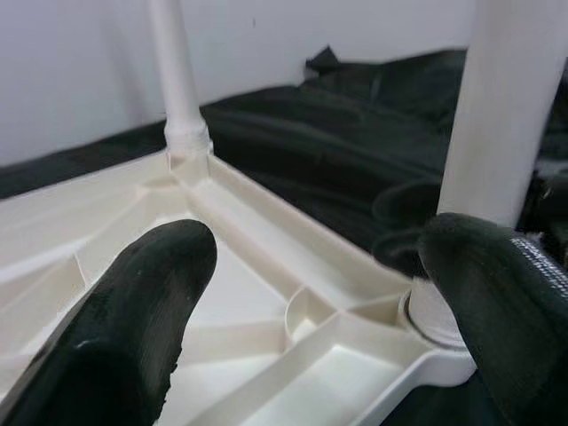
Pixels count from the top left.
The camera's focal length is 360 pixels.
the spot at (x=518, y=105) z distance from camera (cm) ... 15.6
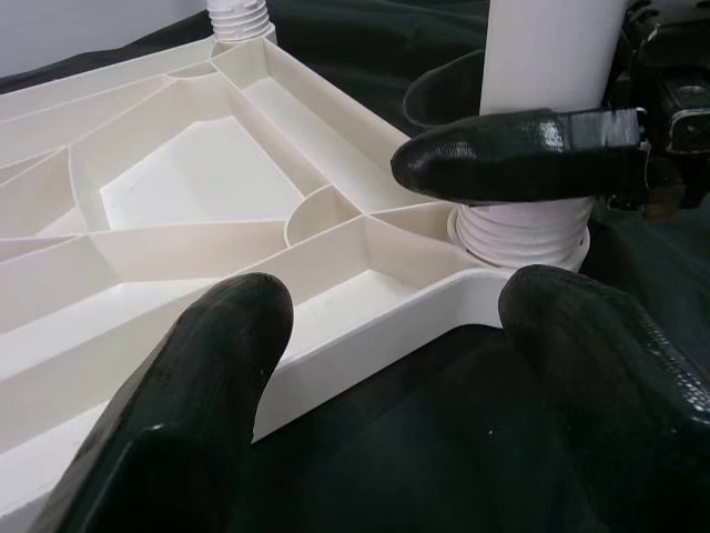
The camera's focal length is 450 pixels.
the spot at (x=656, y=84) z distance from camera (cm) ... 11.9
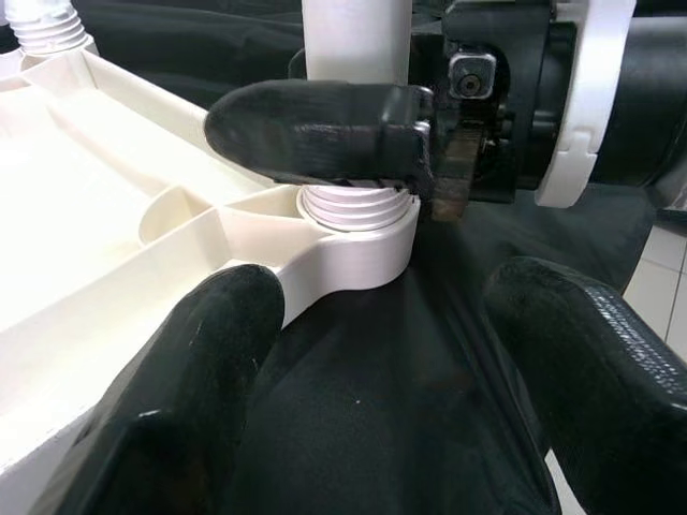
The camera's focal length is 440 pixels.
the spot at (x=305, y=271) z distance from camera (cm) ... 18.3
